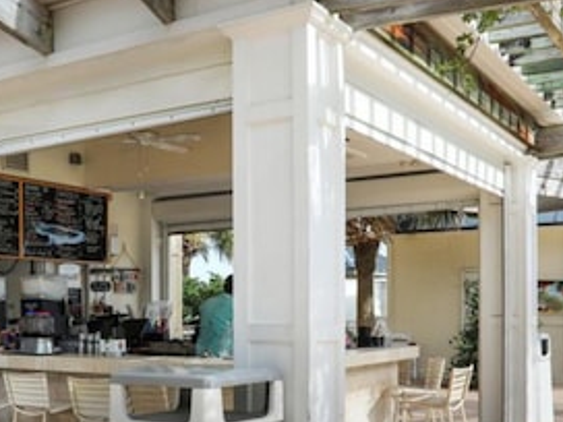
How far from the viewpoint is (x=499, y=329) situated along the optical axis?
25.5ft

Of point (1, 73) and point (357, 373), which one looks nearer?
point (1, 73)

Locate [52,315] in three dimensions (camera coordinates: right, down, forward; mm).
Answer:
(-2047, 931, 6821)

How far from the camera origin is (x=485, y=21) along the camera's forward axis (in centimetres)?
430

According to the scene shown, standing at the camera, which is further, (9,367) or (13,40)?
(9,367)

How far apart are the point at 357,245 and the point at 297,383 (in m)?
10.1

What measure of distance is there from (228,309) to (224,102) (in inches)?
70.9

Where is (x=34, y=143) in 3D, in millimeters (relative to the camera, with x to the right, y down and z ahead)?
(-1515, -412, 4742)

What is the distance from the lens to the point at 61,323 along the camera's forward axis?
7.27 metres

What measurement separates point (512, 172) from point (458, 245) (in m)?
6.66

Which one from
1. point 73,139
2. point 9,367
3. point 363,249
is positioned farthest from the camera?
point 363,249

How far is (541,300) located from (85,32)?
448 inches

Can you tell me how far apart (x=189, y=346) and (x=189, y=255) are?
13.6 meters

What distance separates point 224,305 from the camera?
5.36m

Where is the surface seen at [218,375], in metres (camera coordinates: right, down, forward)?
(-0.27, 0.69, 3.26)

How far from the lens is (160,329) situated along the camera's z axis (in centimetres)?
750

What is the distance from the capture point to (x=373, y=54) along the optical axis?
4.55 metres

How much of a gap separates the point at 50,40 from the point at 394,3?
75.0 inches

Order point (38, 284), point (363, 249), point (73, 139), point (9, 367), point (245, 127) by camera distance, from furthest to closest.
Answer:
1. point (363, 249)
2. point (38, 284)
3. point (9, 367)
4. point (73, 139)
5. point (245, 127)

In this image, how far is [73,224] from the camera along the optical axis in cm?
802

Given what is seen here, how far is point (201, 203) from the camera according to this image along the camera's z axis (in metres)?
9.43

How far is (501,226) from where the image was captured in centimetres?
792

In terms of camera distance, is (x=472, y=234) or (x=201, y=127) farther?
(x=472, y=234)
